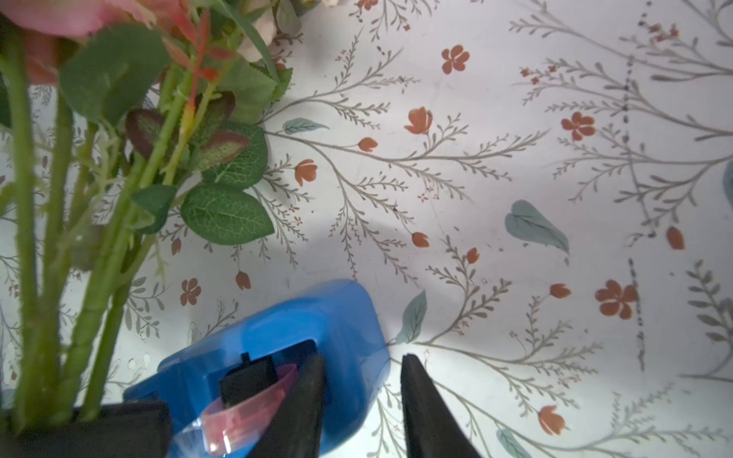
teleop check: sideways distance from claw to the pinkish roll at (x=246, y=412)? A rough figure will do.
left by 38 mm
